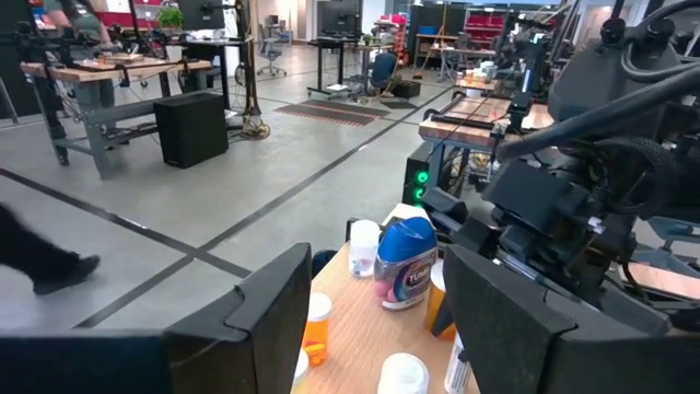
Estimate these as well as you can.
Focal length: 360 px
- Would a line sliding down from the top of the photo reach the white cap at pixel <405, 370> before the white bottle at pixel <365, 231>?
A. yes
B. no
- B
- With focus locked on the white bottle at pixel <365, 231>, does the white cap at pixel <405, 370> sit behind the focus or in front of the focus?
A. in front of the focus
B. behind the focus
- A
